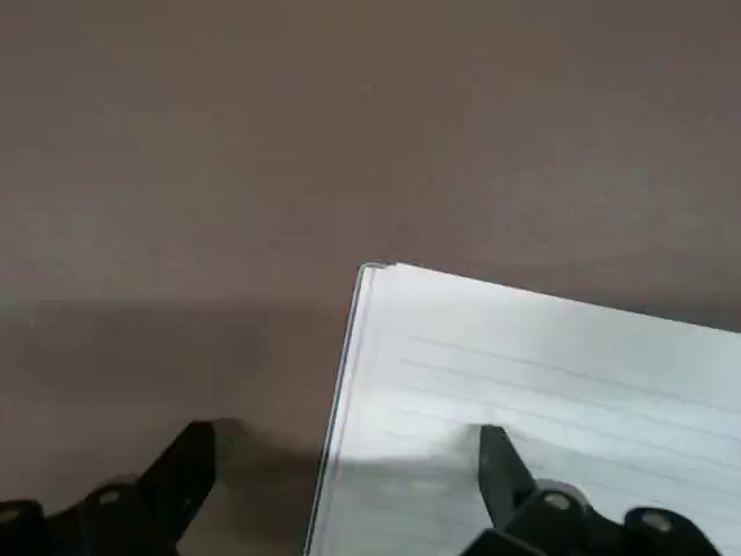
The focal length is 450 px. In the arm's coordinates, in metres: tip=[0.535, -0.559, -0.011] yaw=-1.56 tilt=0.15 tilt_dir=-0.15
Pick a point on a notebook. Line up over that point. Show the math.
Notebook: pixel (616, 404)
Going straight down, the gripper lands at: (348, 430)
Gap right in the picture ≈ 0.085 m
Gap up in the picture ≈ 0.012 m
Picture right, in the arm's axes = (cos(yaw), sin(yaw)) = (cos(-1.56), sin(-1.56)) = (0.011, -1.000)
Picture up, in the arm's axes = (-sin(yaw), cos(yaw)) = (1.000, 0.011)
Move = gap right × picture right + gap up × picture up = 0.085 × (0.011, -1.000) + 0.012 × (1.000, 0.011) = (0.013, -0.085) m
Goal = tip + move = (0.535, -0.559) + (0.013, -0.085) = (0.548, -0.644) m
Length of the move = √(0.013² + (-0.085)²) = 0.086 m
Lined up before moving (within 0.02 m)? 0.086 ≥ 0.02, so no
